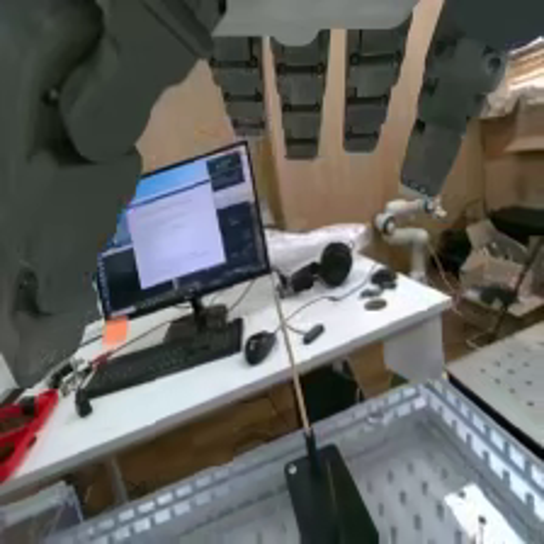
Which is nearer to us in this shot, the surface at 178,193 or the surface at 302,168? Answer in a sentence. Of the two, the surface at 178,193 and the surface at 302,168, the one nearest the camera is the surface at 178,193.
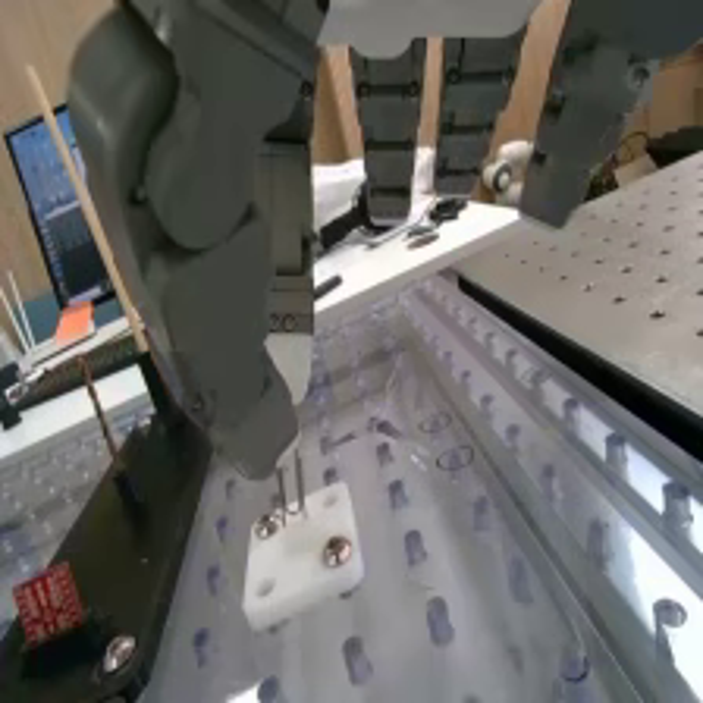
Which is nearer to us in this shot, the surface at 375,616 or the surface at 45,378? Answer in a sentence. Of the two, the surface at 375,616 and the surface at 45,378, the one nearest the camera is the surface at 375,616.
